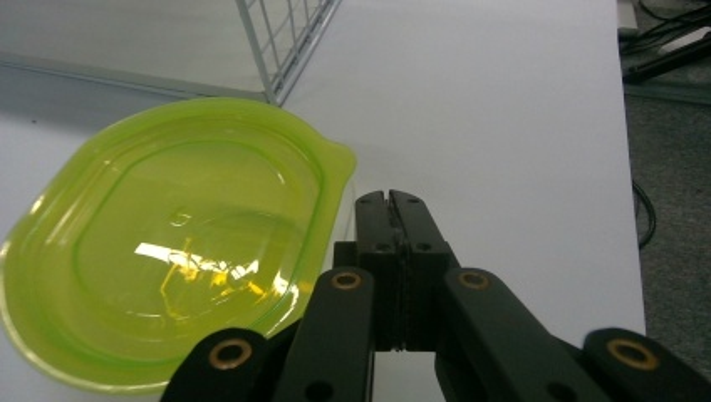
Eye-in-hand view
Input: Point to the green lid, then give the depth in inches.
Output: (180, 240), 7 in
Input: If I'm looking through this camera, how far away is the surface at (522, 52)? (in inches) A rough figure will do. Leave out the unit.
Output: 10
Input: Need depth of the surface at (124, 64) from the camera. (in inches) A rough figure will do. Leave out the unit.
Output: 9
